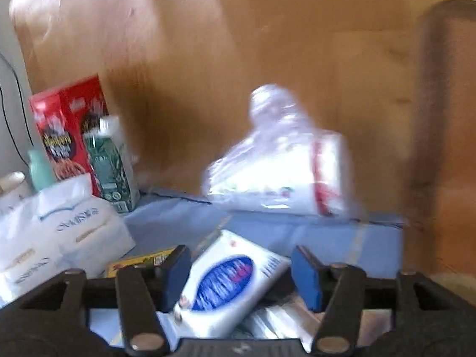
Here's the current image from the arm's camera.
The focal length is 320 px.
> Report the longest visible dimension of the blue oval label. Answer in inches. Tell me briefly.
Looks like 2.4 in.
